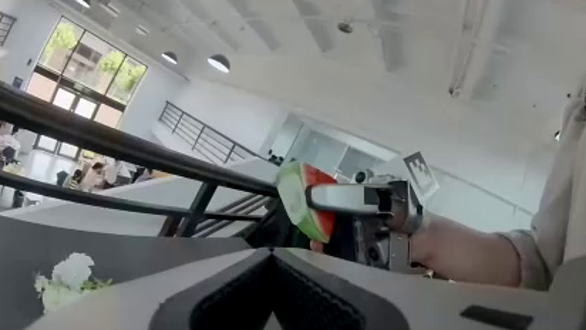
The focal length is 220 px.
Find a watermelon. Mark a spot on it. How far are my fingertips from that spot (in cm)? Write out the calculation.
Where the fingertips would meet: pixel (287, 243), depth ≈ 11.0 cm
Watermelon: pixel (297, 202), depth ≈ 20.7 cm
Ahead = object depth - fingertip depth = 20.7 - 11.0 = 9.7 cm
Right of the fingertips ≈ 1.7 cm
Down from the fingertips ≈ 0.4 cm
Total distance = sqrt(ahead^2 + right^2 + down^2) = sqrt(9.7^2 + 1.7^2 + 0.4^2) = 9.9 cm
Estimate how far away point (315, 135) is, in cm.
581.5
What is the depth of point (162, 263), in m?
0.518
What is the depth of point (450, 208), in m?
2.536
